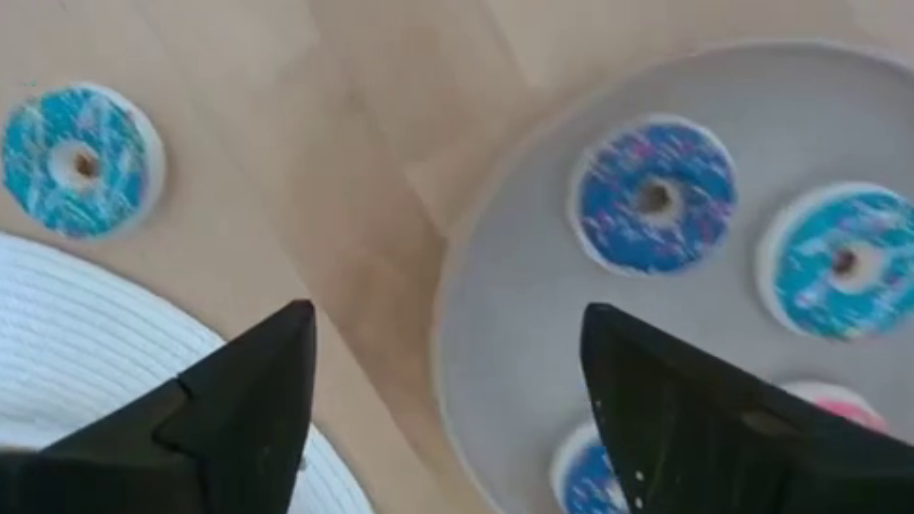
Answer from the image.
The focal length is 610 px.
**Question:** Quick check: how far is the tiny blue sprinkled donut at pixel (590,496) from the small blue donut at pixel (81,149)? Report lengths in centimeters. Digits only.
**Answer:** 20.2

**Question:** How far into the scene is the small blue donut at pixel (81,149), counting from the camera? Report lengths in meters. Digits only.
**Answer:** 0.186

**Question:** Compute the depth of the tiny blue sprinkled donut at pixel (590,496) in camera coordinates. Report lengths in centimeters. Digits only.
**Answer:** 20.8

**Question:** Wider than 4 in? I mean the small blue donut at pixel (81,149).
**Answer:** No.

